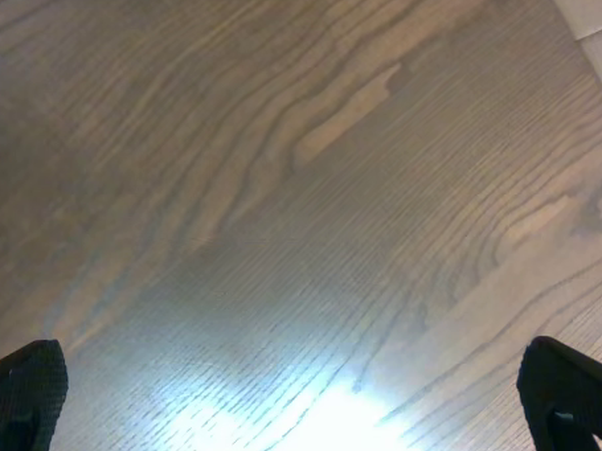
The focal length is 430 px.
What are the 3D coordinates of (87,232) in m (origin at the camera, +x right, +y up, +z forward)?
(-0.158, -0.005, 0.315)

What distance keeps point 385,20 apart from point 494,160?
0.153 metres

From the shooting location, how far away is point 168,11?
12.39 inches

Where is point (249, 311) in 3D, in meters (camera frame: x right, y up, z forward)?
(-0.041, -0.069, 0.344)

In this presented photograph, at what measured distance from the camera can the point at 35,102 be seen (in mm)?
301

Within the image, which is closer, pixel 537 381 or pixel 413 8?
pixel 537 381

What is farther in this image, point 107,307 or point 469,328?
point 469,328

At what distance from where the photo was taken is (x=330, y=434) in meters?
0.366

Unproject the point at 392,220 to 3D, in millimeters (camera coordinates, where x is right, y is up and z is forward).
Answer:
(77, 5, 363)

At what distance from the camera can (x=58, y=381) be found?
8.9cm

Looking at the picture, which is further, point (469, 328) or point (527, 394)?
point (469, 328)

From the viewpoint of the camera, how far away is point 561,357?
0.076 m

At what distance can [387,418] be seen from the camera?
37.6 centimetres

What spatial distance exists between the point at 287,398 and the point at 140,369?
0.120 meters

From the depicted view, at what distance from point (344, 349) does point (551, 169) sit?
0.813 feet

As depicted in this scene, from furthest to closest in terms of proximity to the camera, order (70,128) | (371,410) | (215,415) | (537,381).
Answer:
(371,410), (215,415), (70,128), (537,381)

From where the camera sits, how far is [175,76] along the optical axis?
319 millimetres

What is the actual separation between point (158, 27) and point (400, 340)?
0.318 metres

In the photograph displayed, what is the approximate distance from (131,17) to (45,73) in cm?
7.4

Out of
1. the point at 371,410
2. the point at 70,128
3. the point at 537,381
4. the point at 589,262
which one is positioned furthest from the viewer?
the point at 589,262

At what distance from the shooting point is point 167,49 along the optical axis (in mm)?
317

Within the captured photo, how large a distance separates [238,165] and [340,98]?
0.099 metres

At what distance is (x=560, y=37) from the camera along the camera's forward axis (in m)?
0.384
